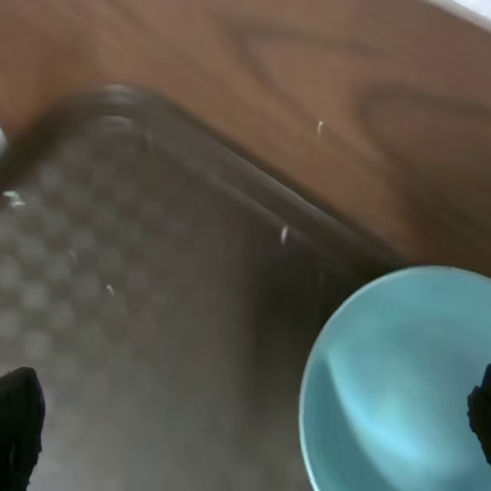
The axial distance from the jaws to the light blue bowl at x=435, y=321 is 4 in.
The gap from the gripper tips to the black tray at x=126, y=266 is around 6 in.
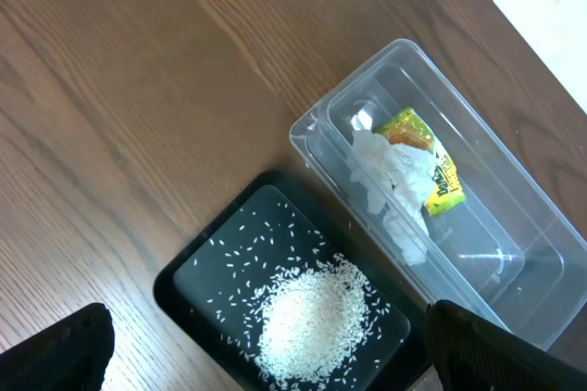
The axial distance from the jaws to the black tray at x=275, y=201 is 12 in.
